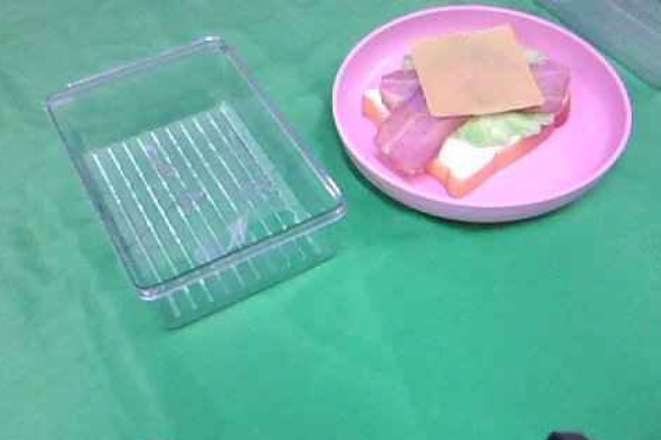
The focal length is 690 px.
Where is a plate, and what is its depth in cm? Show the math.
Position in the image: (565, 166)
Opposite edges: (333, 113), (630, 113)
Apparent size = 630 − 333 = 297 px
Real size ≈ 20.8 cm
Depth = focal length × real size / apparent size = 690 × 20.8 / 297 = 48.3 cm
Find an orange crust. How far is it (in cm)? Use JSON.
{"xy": [457, 187], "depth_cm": 46.8}
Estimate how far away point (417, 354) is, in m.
0.413
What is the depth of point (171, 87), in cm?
50.8
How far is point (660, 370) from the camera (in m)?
0.408
